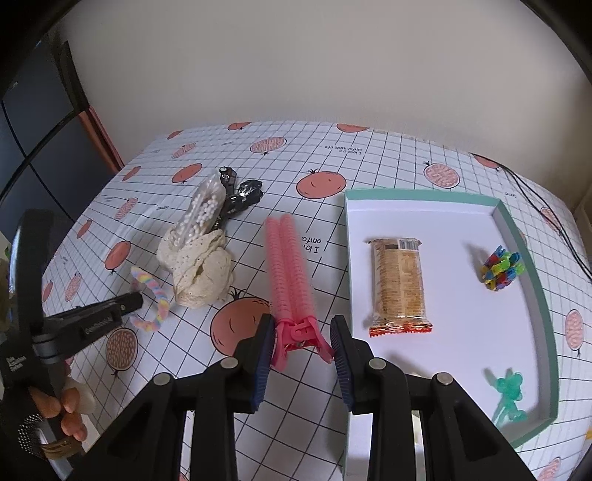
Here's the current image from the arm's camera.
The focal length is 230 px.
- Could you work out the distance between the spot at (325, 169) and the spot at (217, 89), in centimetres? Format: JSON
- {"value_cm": 45.5}
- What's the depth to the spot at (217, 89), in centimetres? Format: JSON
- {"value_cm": 47.0}
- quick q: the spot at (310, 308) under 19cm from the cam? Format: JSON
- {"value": true}
